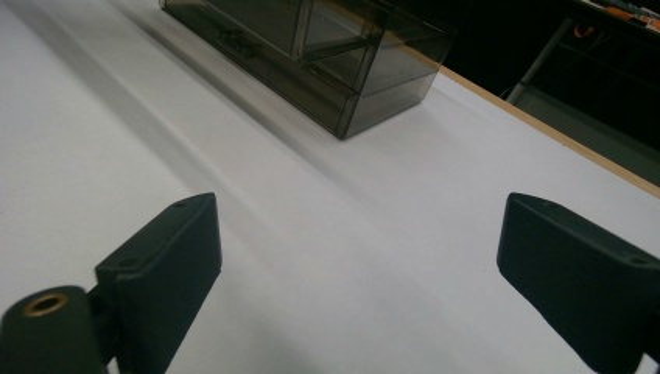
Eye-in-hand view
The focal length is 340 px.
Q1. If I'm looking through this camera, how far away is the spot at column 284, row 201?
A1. Around 18.3cm.

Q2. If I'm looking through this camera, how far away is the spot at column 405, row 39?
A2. Around 22.0cm.

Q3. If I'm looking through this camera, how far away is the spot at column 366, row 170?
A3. Around 22.5cm.

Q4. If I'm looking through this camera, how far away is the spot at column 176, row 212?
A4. Around 8.2cm.

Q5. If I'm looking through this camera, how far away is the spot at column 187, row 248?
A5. Around 7.5cm.

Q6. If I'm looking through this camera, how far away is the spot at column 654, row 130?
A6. Around 133.6cm.

